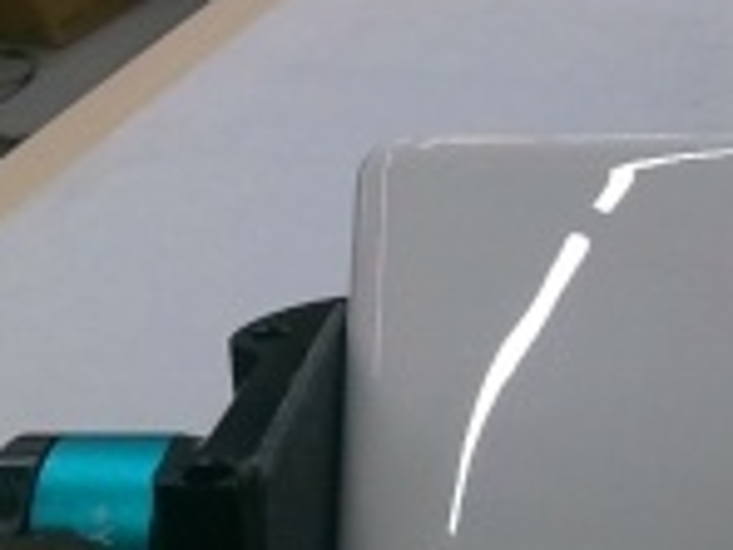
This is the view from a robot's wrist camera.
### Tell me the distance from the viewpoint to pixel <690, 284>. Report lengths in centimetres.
Pixel <690, 284> has a depth from the camera of 8.1 centimetres.

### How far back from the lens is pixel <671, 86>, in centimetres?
The range from the camera to pixel <671, 86> is 43.5 centimetres.

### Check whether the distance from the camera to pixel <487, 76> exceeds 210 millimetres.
Yep

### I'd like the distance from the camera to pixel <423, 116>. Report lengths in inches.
The estimated depth of pixel <423, 116> from the camera is 18.6 inches.

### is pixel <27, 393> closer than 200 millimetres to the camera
Nope

